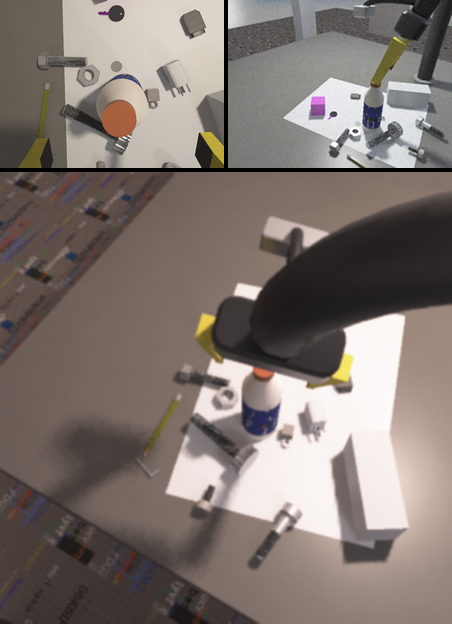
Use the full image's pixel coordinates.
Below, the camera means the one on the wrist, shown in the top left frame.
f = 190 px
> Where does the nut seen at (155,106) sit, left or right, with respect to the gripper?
Right
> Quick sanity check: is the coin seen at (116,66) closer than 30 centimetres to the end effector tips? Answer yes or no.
Yes
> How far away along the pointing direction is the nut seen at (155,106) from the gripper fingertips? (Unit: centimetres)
Around 16.2 centimetres
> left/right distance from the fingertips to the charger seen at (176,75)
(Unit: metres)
Right by 0.094 metres
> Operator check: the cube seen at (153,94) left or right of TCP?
Right
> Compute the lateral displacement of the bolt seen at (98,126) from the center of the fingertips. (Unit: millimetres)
Left by 26 millimetres
